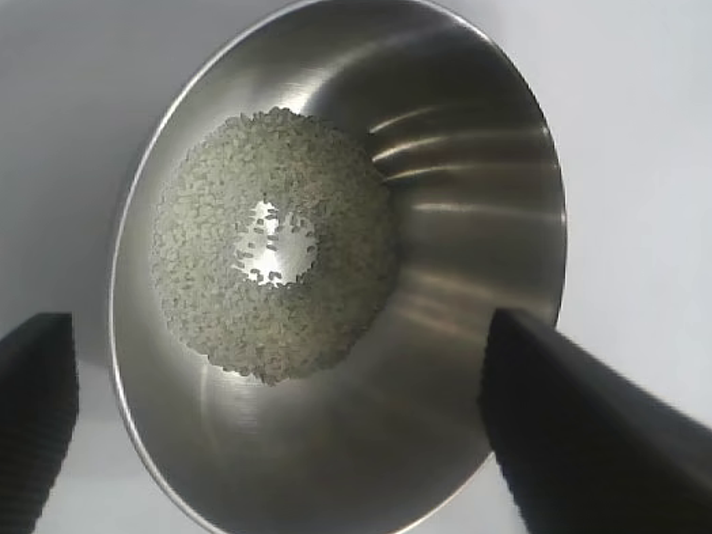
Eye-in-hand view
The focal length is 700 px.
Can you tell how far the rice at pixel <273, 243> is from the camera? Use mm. 346 mm.
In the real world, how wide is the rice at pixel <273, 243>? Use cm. 12.2 cm.
